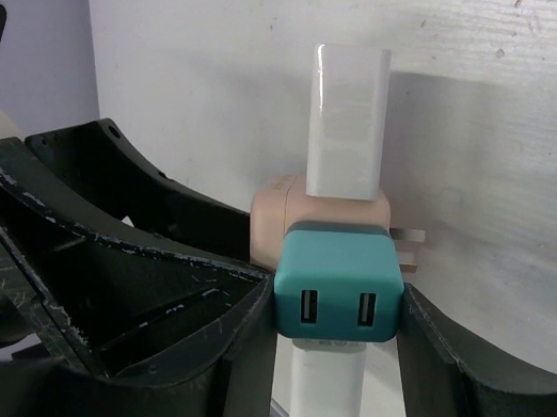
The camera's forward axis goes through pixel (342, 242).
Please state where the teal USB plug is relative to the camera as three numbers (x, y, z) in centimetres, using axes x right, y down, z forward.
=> (-0.1, 1.3, 12.7)
